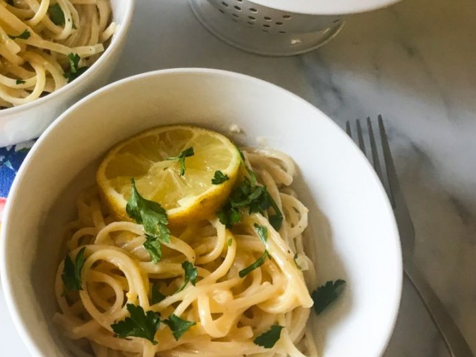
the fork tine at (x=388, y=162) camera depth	366 millimetres
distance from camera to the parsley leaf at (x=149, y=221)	330 millimetres
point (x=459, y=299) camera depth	351 millimetres
